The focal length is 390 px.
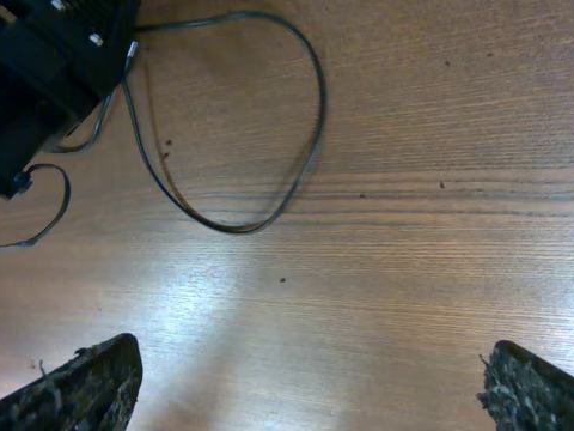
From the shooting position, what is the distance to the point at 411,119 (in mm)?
228

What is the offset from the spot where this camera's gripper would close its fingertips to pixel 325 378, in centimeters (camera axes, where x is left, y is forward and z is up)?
(-2.6, 23.5, -10.5)

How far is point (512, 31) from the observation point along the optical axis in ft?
0.63

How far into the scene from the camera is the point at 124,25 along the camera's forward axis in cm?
23.1

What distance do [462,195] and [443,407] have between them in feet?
0.57

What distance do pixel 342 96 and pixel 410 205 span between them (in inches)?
3.23

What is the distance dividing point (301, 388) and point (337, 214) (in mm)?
173

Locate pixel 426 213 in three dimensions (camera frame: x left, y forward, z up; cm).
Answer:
(-9.0, 24.4, 0.1)

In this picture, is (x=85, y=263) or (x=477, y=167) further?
(x=85, y=263)

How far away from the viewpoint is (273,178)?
283 millimetres

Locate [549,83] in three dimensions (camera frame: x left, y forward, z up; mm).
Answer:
(-139, 192, 70)

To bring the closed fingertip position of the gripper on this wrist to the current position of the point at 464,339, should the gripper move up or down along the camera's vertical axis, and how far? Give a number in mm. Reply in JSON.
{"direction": "down", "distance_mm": 53}

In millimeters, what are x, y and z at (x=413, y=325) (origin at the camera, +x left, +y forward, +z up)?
(-92, 276, -80)

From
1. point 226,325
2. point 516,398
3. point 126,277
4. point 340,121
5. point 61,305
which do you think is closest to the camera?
point 516,398

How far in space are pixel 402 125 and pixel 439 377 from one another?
0.19m

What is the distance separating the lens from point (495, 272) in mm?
238

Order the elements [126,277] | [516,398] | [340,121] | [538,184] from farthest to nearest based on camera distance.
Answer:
[126,277] → [340,121] → [538,184] → [516,398]

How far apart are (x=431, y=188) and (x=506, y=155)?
1.84 inches

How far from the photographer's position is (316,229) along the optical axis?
11.11 inches

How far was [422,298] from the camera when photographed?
26.6cm

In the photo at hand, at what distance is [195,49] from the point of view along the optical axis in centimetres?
27.2

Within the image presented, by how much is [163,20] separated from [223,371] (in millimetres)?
306

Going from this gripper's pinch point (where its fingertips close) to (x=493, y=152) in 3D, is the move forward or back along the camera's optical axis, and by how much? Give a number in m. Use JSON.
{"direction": "forward", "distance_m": 0.121}

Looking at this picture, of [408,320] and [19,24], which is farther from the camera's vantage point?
[408,320]

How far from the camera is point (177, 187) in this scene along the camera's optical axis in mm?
323

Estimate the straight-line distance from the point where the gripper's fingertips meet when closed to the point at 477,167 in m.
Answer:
0.18

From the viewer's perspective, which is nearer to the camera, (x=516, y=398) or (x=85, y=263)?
(x=516, y=398)
